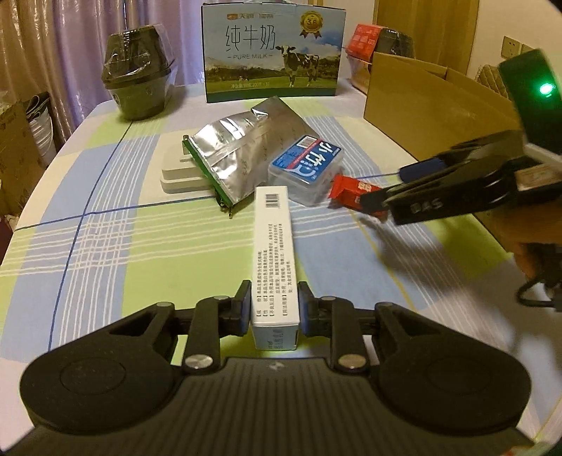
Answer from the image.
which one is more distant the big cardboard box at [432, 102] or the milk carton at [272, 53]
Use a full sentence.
Checking the big cardboard box at [432, 102] against the milk carton at [272, 53], the farther from the camera turns out to be the milk carton.

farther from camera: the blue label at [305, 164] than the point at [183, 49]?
No

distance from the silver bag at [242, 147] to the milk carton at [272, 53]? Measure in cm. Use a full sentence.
Measured point to point, the silver bag at [242, 147] and the milk carton at [272, 53] are 29.0cm apart.

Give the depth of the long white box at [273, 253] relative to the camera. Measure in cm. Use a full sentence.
From the viewpoint of this photo, the long white box at [273, 253] is 15.8cm away.

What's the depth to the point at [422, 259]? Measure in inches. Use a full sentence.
The estimated depth of the point at [422, 259] from the camera is 8.4in.

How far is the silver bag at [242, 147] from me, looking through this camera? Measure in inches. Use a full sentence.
The camera sees the silver bag at [242, 147] at a depth of 10.2in.

